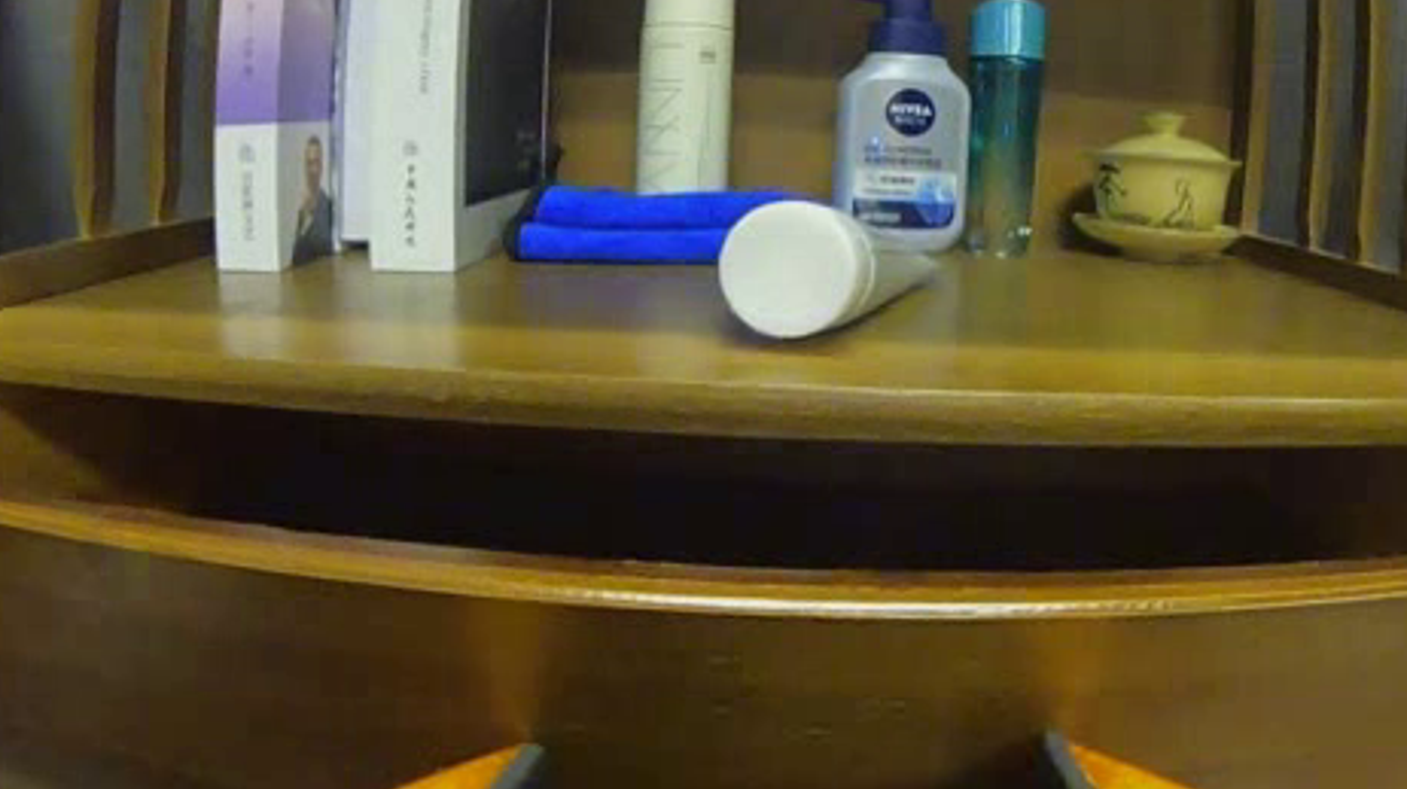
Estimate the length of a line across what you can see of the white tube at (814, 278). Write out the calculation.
Physical span ≈ 4.3 cm
Edges: (726, 238), (875, 306)
Apparent span = sqrt((875 - 726)^2 + (306 - 238)^2) = 164 px
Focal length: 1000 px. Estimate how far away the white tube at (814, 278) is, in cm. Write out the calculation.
Depth = focal length * physical span / apparent span = 1000 * 4.3 / 164 = 26.2 cm
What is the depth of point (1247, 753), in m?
0.141
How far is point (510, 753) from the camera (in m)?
0.135
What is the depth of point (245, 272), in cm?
33.7
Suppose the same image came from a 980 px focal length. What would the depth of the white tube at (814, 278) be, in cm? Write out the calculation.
Depth = focal length * physical span / apparent span = 980 * 4.3 / 164 = 25.7 cm
